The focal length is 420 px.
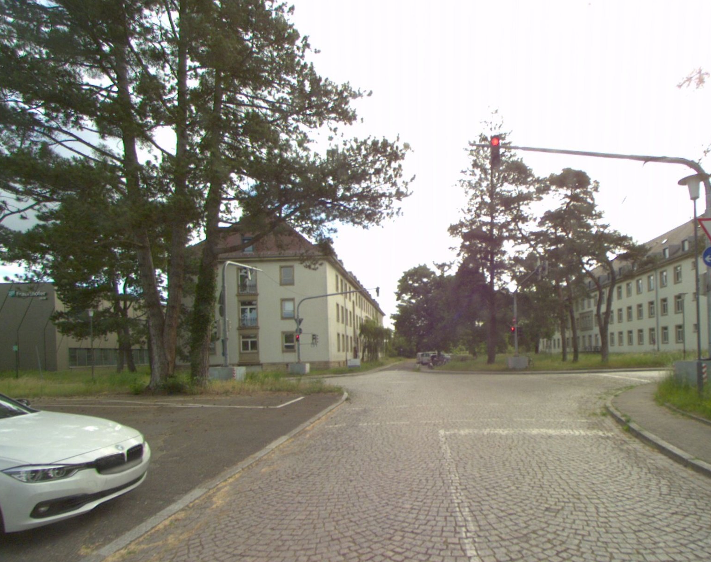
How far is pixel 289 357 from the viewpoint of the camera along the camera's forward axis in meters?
45.4

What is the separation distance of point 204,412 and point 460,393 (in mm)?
9077

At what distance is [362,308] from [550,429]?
61236mm

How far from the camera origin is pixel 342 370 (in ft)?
136

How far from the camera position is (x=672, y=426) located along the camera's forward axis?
24.1 feet

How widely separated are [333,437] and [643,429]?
633 cm

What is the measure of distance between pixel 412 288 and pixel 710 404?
147 feet

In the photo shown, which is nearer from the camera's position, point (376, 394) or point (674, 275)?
point (376, 394)

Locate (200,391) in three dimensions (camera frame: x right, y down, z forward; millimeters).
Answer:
(-6094, 4474, 17777)

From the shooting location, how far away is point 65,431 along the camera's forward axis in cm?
509

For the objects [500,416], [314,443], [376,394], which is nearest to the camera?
[314,443]

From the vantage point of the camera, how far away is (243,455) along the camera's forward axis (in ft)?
24.6

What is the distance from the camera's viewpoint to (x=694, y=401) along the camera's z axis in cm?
832

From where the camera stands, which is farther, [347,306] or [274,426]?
[347,306]

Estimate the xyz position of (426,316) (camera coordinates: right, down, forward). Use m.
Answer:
(8.63, 4.17, 49.58)

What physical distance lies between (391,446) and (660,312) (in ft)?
183

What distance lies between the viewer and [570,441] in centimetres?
699

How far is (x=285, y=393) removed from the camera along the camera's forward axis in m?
16.8

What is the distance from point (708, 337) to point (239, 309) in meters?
49.6

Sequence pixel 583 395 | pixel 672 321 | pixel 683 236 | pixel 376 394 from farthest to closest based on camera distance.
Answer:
pixel 683 236, pixel 672 321, pixel 376 394, pixel 583 395

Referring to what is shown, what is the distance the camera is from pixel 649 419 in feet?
27.1

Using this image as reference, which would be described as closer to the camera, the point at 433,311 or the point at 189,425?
the point at 189,425

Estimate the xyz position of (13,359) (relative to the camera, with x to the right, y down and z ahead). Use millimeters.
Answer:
(-35065, 8637, 50096)
